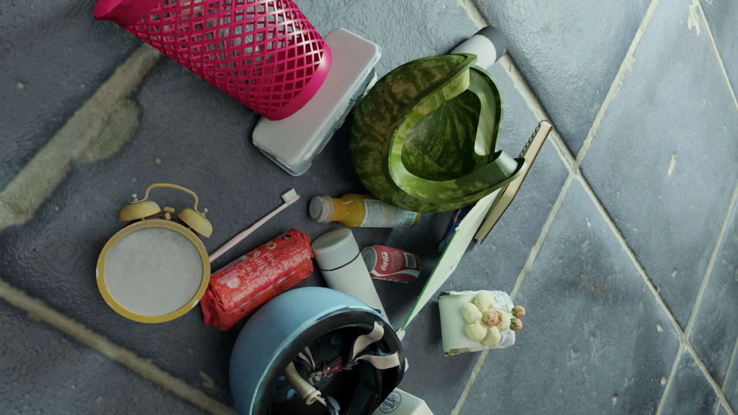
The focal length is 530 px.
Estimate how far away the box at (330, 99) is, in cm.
71.2
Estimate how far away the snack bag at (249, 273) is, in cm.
70.4
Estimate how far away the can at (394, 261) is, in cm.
85.6
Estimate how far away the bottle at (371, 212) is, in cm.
82.2
